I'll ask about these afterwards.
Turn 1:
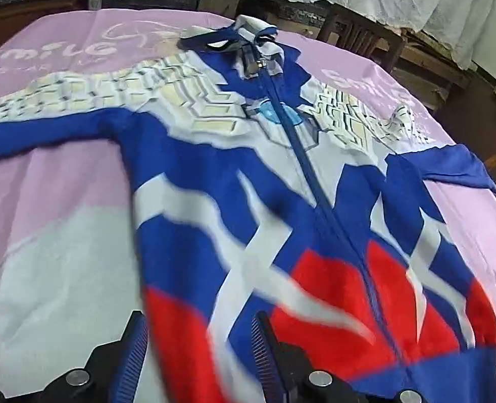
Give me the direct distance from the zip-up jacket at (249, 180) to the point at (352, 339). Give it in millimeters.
139 mm.
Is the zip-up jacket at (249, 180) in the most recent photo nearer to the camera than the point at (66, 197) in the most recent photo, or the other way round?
The point at (66, 197) in the most recent photo.
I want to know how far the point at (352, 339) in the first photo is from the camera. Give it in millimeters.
166 mm.
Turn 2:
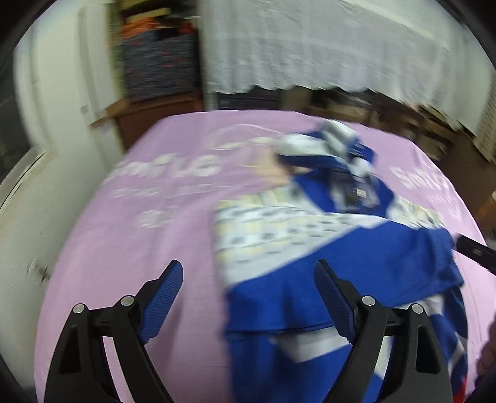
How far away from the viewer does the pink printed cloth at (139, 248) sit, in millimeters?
192 mm.
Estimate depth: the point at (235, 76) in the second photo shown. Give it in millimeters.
768 mm.
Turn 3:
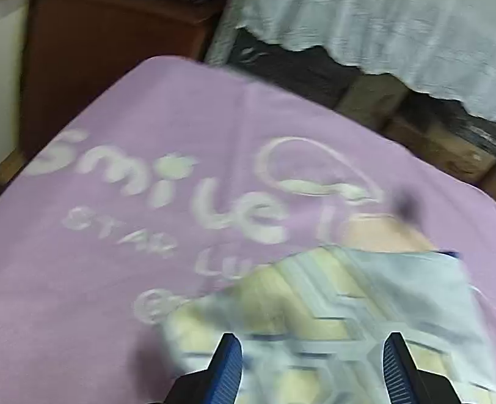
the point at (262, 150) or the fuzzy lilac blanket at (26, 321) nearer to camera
The fuzzy lilac blanket at (26, 321).
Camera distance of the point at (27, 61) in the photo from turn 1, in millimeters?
331 mm.
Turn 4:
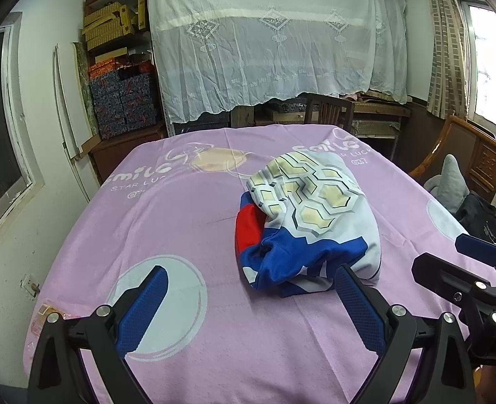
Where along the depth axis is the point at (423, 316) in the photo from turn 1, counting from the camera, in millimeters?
196 mm.
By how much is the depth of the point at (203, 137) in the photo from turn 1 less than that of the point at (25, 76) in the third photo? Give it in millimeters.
803 mm.
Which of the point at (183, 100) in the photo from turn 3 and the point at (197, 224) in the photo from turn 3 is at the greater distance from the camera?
The point at (183, 100) in the photo from turn 3.
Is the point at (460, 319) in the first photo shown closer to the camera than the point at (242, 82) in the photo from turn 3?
Yes.
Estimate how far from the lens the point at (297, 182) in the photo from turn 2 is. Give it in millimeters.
244 mm.
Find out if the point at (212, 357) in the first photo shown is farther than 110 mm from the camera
Yes.
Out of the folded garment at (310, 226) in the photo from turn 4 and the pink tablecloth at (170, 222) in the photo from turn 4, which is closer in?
The folded garment.
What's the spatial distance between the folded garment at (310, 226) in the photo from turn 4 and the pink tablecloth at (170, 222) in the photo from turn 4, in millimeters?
251 mm.
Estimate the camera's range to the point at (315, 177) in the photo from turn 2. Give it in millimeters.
259 mm.
